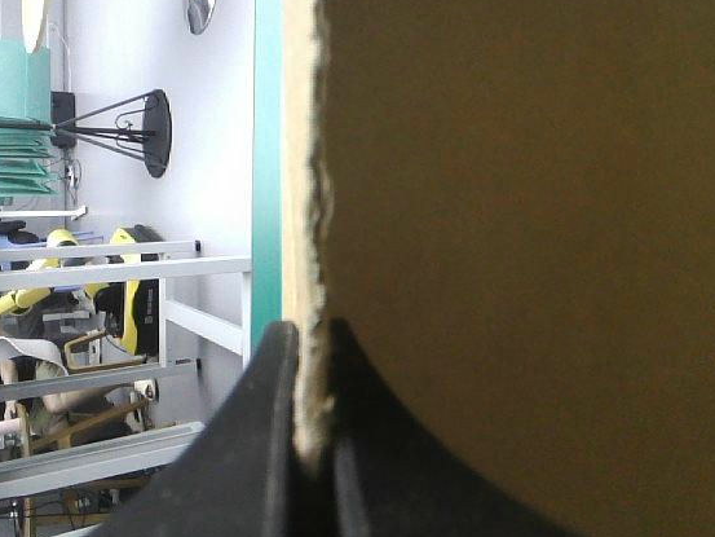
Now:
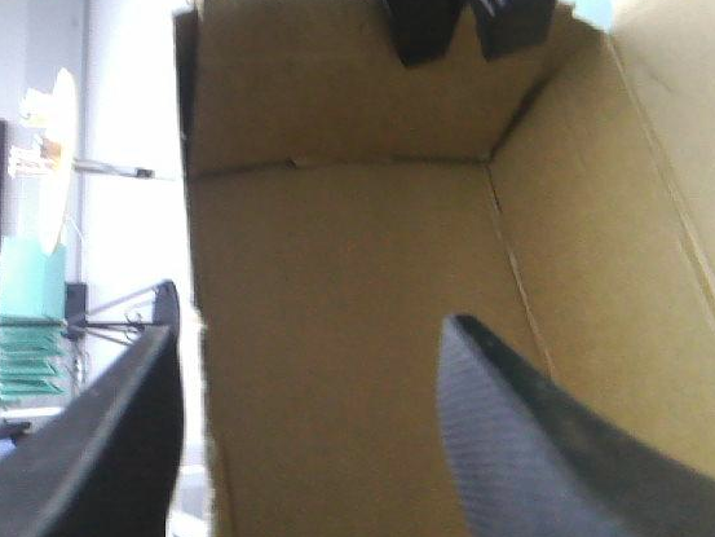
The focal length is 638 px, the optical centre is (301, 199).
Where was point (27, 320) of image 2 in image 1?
[14, 121]
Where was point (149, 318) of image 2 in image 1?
[139, 127]
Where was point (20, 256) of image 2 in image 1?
[2, 57]
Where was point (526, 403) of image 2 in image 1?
on the gripper
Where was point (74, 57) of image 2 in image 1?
out of view
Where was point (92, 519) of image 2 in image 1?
on the gripper
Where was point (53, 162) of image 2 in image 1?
out of view
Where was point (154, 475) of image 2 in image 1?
on the gripper
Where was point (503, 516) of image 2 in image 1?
on the gripper
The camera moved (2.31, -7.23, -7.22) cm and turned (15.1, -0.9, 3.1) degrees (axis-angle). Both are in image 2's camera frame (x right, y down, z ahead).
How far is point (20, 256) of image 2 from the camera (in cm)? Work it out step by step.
Same point in image 1: (2, 57)
Lens distortion: small
With the camera's turn undone = (2, 57) rotated by (-15.1, 0.9, -3.1) degrees = (17, 243)
Shift in y = 243 - 256 = -13 px
Pixels from centre = 243 - 199 = 44 px
Depth = (focal length * move down - pixels from centre * move ahead) / shift = (638 * (-7.23) - 44 * (-7.22)) / (-13) = (-4612.74 - (-317.68)) / (-13) = -4295.06 / (-13) = 330.4 cm
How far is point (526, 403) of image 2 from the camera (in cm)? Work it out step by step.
Same point in image 1: it moves with the camera, so can't triangulate
Depth ~ 8.6 cm
